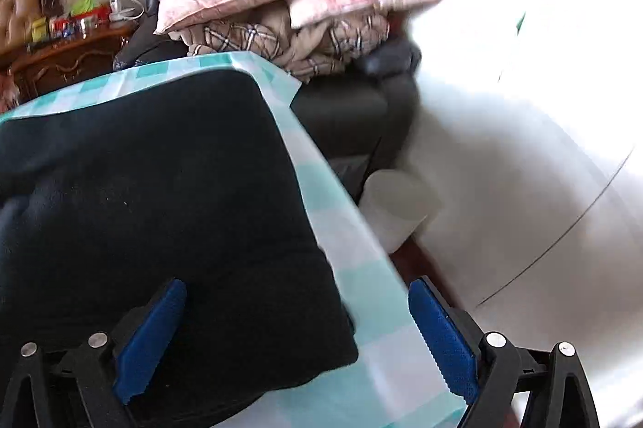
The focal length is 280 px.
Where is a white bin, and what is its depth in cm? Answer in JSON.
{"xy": [391, 204], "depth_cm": 94.0}
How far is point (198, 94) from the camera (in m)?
0.17
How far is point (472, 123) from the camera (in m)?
0.69
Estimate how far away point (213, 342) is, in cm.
8.7
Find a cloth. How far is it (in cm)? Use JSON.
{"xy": [320, 48], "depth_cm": 67.8}
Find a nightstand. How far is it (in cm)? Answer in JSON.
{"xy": [77, 59], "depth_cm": 69.0}
